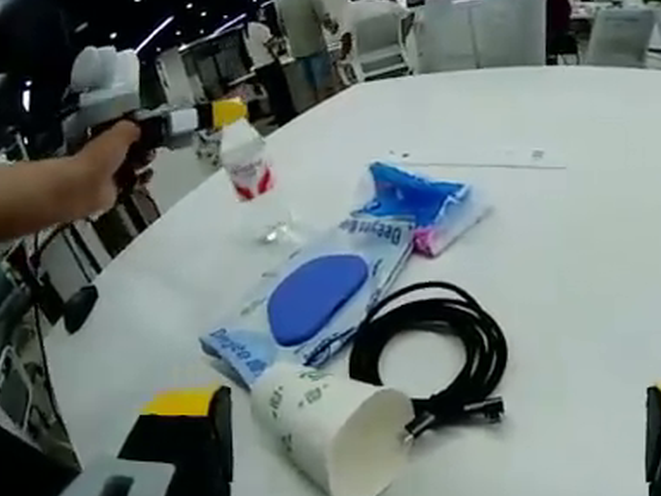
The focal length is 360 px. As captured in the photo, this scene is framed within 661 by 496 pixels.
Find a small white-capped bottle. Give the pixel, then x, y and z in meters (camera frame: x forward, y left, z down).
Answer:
(248, 159), at (0.381, 0.091, -0.092)

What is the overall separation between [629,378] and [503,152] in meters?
0.368

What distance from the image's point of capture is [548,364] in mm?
203

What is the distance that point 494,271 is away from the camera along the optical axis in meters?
0.291

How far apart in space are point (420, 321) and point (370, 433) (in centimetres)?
11.4

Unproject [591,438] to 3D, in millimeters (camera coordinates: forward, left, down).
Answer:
(151, -141, 117)

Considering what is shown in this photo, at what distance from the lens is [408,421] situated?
20.0cm

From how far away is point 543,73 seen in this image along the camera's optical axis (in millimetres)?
718

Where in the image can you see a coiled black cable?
(436, 336)

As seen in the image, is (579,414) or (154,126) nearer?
(579,414)

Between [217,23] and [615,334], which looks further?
[217,23]

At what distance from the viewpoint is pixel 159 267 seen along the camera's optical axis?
21.88 inches

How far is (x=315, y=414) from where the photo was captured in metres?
0.177

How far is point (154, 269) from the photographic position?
559 mm

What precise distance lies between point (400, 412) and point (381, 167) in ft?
0.936

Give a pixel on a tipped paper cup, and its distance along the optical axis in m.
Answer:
(334,433), 0.162 m

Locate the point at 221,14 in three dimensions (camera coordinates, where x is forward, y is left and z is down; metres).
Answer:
(4.892, 2.044, -3.630)

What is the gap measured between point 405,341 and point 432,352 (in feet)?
0.081

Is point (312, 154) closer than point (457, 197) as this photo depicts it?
No

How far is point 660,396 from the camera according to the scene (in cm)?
6.5
